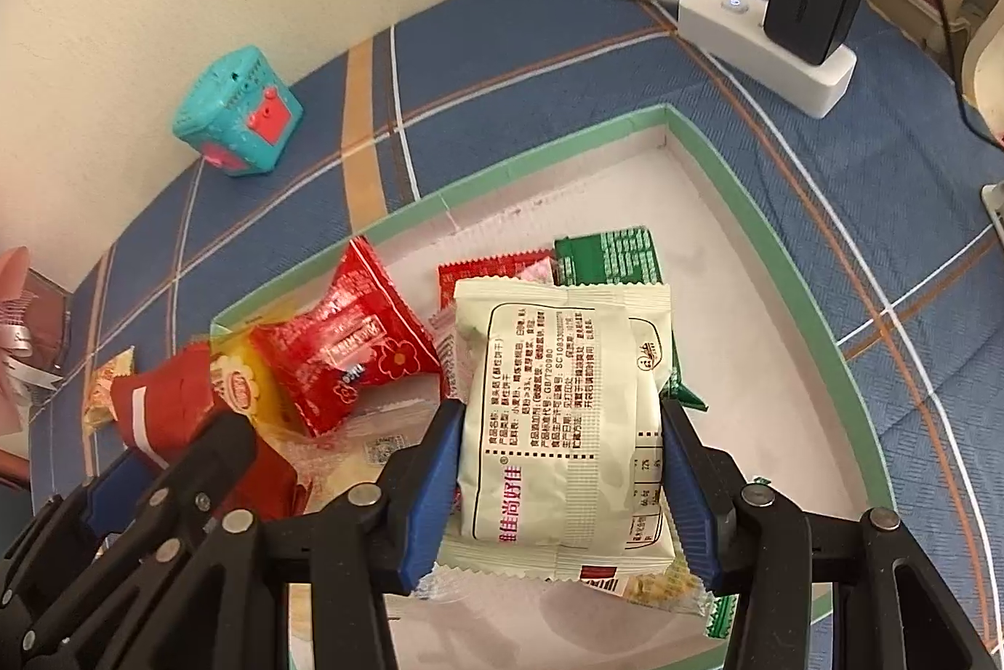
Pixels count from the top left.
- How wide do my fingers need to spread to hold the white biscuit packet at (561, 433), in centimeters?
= 4.9
